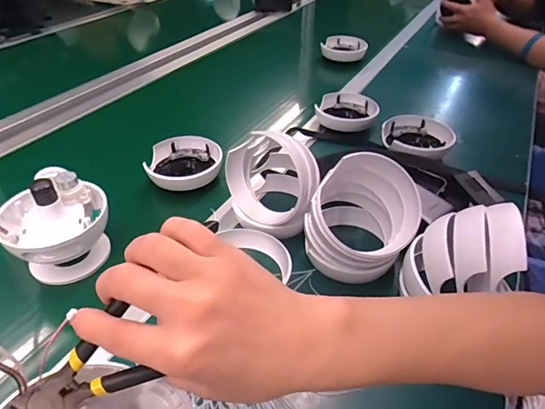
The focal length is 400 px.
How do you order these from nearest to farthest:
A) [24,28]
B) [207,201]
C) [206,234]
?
1. [206,234]
2. [207,201]
3. [24,28]

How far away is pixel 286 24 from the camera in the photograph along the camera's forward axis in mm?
1532

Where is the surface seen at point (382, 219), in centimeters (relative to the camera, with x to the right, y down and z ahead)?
(14.2, 1.9, 52.2)

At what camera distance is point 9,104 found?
1.425 m

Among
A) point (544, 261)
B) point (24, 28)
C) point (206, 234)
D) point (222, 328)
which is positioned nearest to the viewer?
point (222, 328)

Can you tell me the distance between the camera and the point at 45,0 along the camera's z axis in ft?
4.233

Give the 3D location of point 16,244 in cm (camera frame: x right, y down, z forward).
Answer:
(-27.2, 4.2, 42.8)

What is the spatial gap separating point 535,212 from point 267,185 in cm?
84.5

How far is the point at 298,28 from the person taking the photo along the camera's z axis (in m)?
1.724

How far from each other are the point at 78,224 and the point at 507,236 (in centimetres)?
44.2

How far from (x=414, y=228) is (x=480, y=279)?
0.102 meters

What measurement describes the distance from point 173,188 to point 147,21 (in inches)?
47.00

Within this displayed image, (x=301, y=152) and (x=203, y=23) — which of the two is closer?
(x=301, y=152)

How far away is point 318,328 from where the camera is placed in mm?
205

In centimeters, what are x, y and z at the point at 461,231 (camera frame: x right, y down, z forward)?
(17.8, 2.6, 38.1)

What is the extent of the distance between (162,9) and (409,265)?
6.571ft

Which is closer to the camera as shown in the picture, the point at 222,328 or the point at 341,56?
the point at 222,328

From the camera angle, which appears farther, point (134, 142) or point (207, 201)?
point (134, 142)

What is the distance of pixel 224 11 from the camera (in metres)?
1.843

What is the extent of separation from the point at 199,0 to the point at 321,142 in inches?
59.13

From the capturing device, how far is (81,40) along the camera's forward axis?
180.4 cm

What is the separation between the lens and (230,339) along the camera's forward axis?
7.32 inches

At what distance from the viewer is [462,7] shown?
1.228 metres
